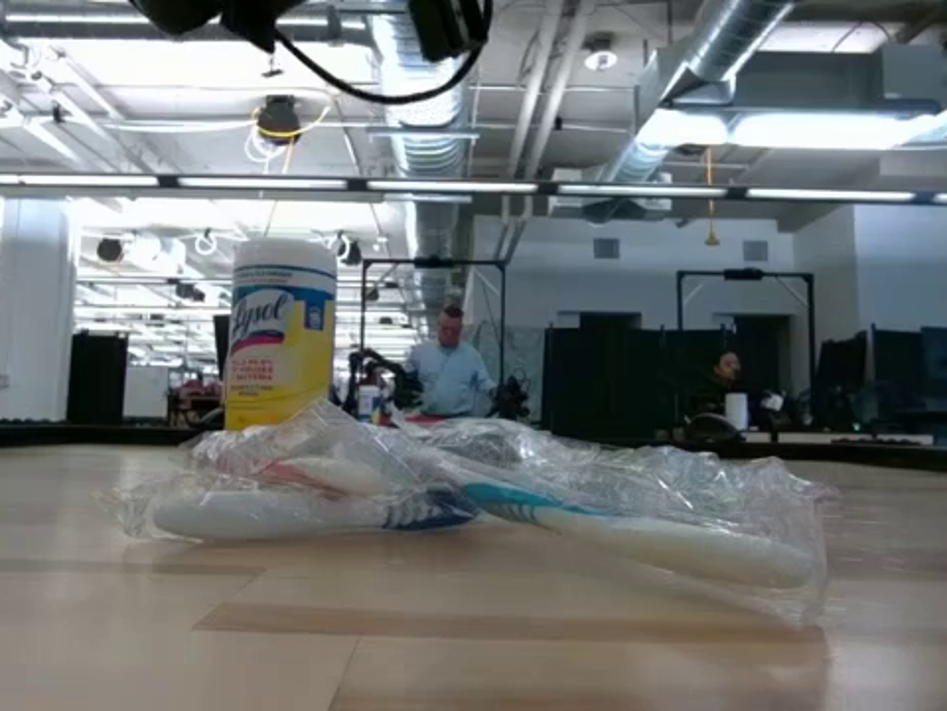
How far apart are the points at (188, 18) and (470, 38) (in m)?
0.190
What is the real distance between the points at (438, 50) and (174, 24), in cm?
18.8
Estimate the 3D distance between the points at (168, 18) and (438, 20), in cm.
18.8
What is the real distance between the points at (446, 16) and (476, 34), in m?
0.030
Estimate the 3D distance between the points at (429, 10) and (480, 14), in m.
0.056
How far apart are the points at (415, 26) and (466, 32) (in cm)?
2.9
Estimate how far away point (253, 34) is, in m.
0.398
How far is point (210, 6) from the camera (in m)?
0.414
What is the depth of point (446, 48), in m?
0.347
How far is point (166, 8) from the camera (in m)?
0.398
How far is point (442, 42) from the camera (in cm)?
34.4
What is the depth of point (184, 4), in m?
0.399
